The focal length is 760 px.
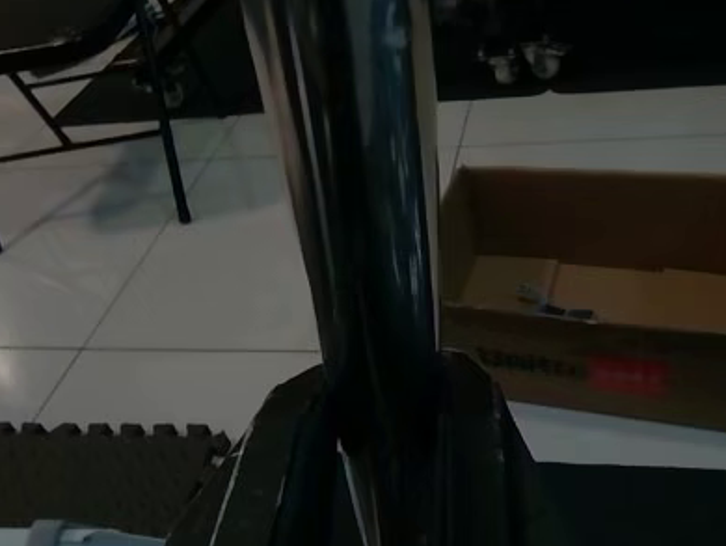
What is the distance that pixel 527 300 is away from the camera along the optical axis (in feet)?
3.652

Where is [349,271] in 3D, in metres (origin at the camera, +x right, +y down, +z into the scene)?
(-0.001, 0.000, 0.081)

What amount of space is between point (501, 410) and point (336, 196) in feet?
0.098

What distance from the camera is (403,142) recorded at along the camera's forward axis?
74 mm

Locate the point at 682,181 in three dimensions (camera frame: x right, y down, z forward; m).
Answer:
(0.436, -0.124, 0.989)

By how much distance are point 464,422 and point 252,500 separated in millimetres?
23

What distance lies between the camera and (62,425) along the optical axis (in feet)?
3.809

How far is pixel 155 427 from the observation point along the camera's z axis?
1.113m

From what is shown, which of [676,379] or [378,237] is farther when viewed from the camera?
[676,379]

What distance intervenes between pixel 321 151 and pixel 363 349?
23mm

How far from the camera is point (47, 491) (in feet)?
3.490

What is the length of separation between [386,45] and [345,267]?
0.024 metres

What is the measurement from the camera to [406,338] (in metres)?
0.085

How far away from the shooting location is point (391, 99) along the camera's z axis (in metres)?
0.072

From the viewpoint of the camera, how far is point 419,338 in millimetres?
85

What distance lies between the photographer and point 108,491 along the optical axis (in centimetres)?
103.6

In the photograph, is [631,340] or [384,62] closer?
[384,62]

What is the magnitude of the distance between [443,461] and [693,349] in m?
0.816

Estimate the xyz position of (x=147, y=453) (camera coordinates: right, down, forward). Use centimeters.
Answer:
(-29.0, 24.9, 106.9)

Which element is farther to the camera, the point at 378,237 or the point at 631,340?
the point at 631,340
